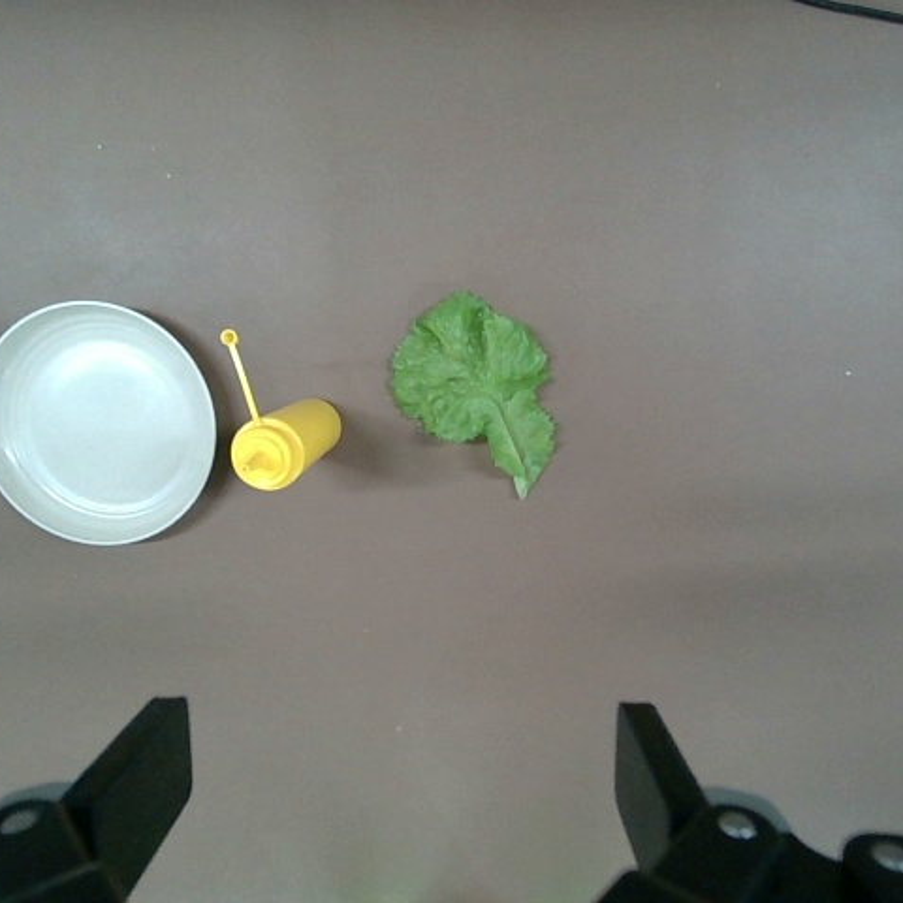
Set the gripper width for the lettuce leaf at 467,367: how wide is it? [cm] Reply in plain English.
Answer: For the lettuce leaf at 467,367, the width is 14.0 cm.
